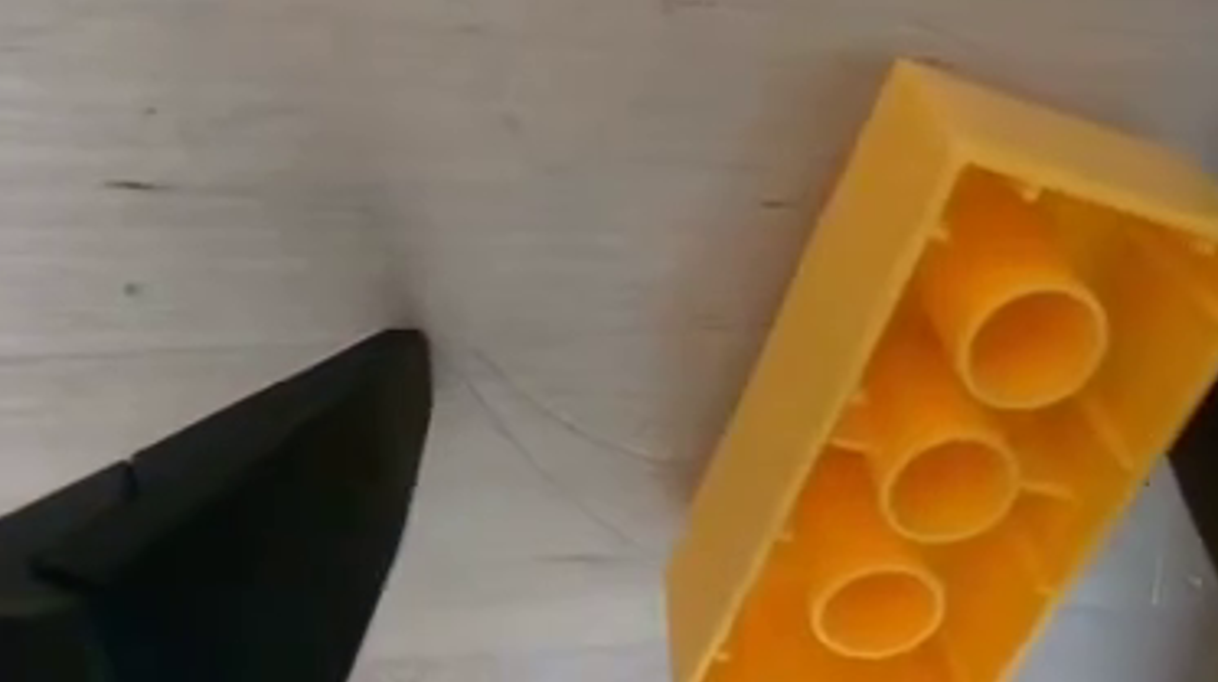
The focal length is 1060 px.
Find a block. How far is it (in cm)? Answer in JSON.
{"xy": [1040, 279], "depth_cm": 8.1}
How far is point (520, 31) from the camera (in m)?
0.093
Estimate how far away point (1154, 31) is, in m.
0.097
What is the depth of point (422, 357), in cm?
10.5
